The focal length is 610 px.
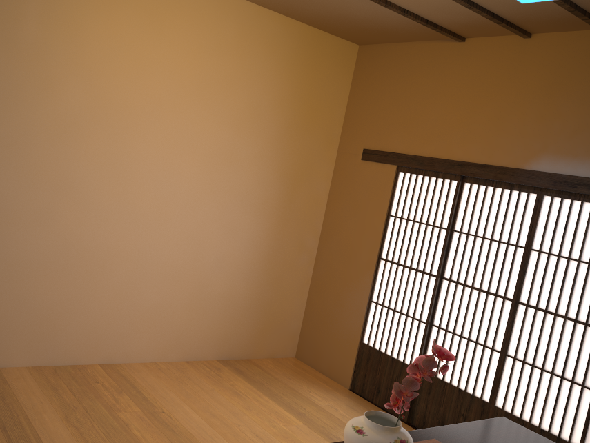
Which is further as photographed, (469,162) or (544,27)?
(469,162)

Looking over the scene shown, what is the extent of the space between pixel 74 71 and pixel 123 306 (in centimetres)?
182

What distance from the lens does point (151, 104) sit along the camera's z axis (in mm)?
4649

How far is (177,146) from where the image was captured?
484cm

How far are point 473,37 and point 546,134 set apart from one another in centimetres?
105

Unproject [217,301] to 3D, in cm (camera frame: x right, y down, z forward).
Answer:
(-68, 70, 534)

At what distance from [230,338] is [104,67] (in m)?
2.56

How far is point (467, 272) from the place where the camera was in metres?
4.62

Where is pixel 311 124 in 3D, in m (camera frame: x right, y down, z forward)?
(0.15, -0.89, 5.60)

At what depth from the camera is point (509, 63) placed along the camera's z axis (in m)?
4.47

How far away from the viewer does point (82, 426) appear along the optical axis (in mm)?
3712

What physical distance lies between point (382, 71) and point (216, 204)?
6.27 feet

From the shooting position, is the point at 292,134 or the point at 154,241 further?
the point at 292,134

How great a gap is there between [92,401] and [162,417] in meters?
0.48

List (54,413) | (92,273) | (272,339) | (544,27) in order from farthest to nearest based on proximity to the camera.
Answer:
(272,339)
(92,273)
(544,27)
(54,413)

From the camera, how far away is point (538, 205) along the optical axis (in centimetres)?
423

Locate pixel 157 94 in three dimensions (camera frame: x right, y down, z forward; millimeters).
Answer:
(-1050, -974, 4664)

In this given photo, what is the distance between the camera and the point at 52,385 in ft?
13.8

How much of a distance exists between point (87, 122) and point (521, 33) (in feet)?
10.3

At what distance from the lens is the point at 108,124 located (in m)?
4.48

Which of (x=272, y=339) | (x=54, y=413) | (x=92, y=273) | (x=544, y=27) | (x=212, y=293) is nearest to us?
(x=54, y=413)

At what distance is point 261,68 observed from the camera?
5173 millimetres

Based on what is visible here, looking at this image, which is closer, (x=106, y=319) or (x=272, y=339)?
(x=106, y=319)
